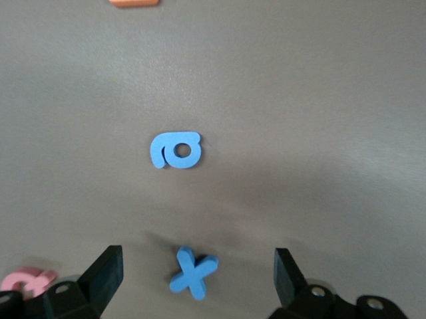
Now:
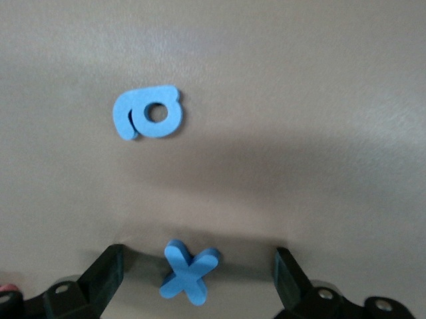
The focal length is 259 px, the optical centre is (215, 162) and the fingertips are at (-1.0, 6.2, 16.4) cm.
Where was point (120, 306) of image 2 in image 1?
[134, 296]
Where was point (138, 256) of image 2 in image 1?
[154, 257]
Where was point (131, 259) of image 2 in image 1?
[149, 259]
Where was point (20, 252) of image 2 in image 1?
[63, 245]
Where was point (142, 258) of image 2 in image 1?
[158, 258]
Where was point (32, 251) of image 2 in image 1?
[72, 245]
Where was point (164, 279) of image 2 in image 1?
[173, 276]
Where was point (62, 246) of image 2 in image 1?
[96, 244]
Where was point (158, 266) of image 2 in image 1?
[170, 266]
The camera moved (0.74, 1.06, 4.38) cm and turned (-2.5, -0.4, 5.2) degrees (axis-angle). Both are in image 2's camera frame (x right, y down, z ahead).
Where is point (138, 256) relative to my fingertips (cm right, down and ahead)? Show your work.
Match in image 1: (154, 257)
Lens distortion: small
Without the rotation = (154, 257) rotated by (2.5, 0.4, -5.2) degrees = (165, 249)
Disparity in x = 165 - 138 = 27 px
Pixels from centre = 165 - 215 = -50 px
Depth = (focal length · move right - pixels from centre · move ahead) / disparity = (259 · 0.74 - (-50) · 4.38) / 27 = (191.66 - (-219)) / 27 = 410.66 / 27 = 15.2 cm
Right of the camera = (x - centre x) · depth / focal length = (138 - 215) · 15.2 / 259 = -4.5 cm
Down from the camera = (y - centre y) · depth / focal length = (256 - 162) · 15.2 / 259 = 5.5 cm
Offset = (right, down, depth) - fingertips = (-4.5, 5.5, 15.2) - (-1.0, 6.2, 16.4) = (-3.5, -0.7, -1.2) cm
Between the fingers? maybe
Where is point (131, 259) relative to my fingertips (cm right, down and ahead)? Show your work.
Match in image 1: (149, 259)
Lens distortion: small
Without the rotation = (149, 259) rotated by (2.5, 0.4, -5.2) degrees = (160, 252)
Disparity in x = 160 - 131 = 29 px
Pixels from centre = 160 - 215 = -55 px
Depth = (focal length · move right - pixels from centre · move ahead) / disparity = (259 · 0.74 - (-55) · 4.38) / 29 = (191.66 - (-240.9)) / 29 = 432.56 / 29 = 14.9 cm
Right of the camera = (x - centre x) · depth / focal length = (131 - 215) · 14.9 / 259 = -4.8 cm
Down from the camera = (y - centre y) · depth / focal length = (259 - 162) · 14.9 / 259 = 5.6 cm
Offset = (right, down, depth) - fingertips = (-4.8, 5.6, 14.9) - (-1.0, 6.2, 16.4) = (-3.8, -0.6, -1.5) cm
Between the fingers? maybe
